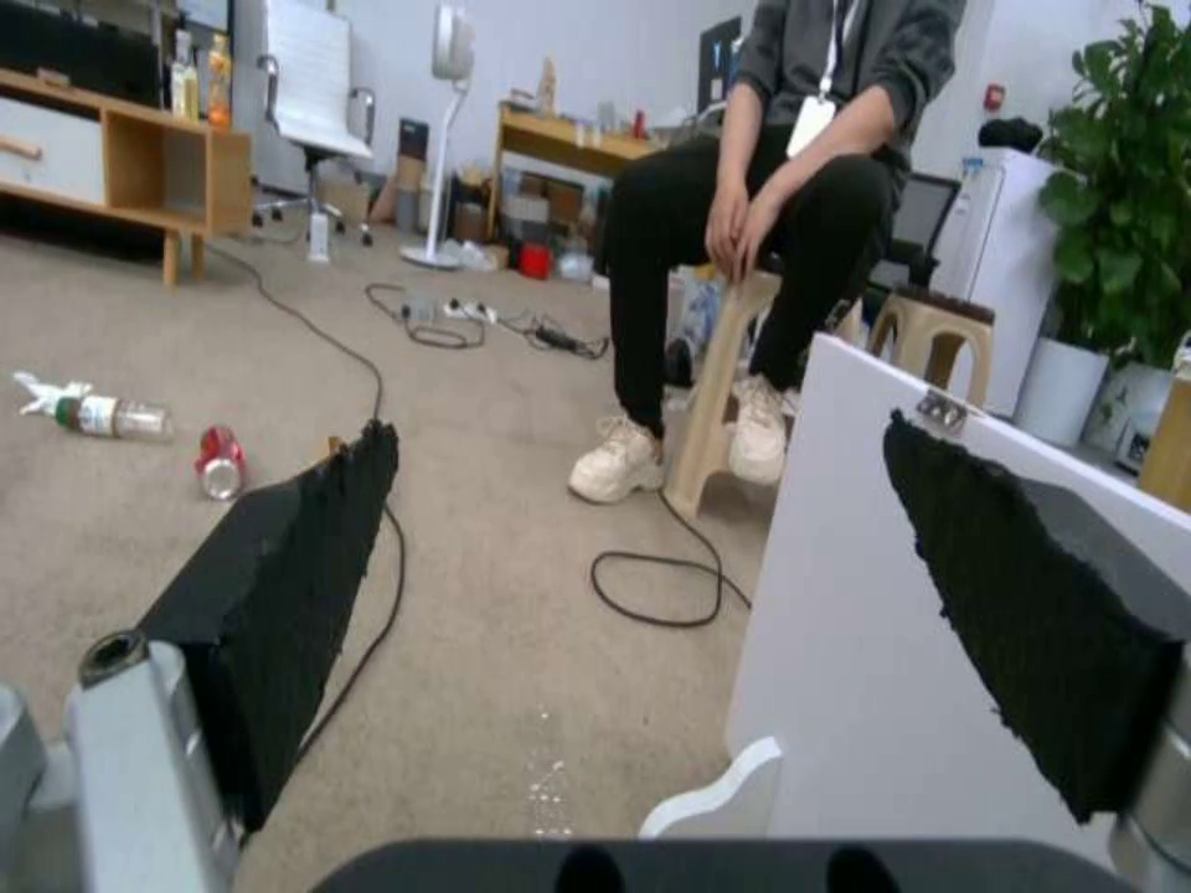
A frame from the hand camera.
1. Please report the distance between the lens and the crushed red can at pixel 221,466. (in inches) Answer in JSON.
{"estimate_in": 37.9}
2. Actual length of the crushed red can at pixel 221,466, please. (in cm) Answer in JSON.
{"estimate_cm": 11.7}
